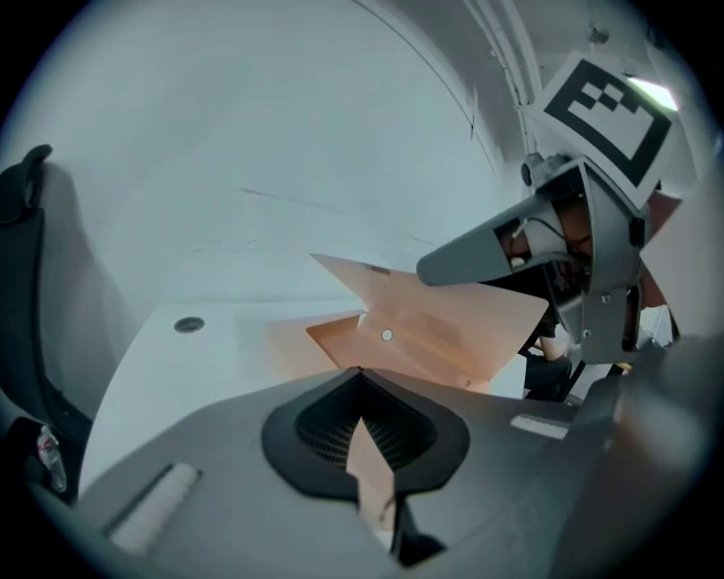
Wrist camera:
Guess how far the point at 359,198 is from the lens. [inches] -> 23 inches
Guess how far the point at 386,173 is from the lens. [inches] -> 24 inches
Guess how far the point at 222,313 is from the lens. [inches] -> 14 inches
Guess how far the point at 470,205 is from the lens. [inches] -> 46 inches
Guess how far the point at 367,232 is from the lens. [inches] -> 25 inches
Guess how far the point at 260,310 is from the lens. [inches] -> 17 inches
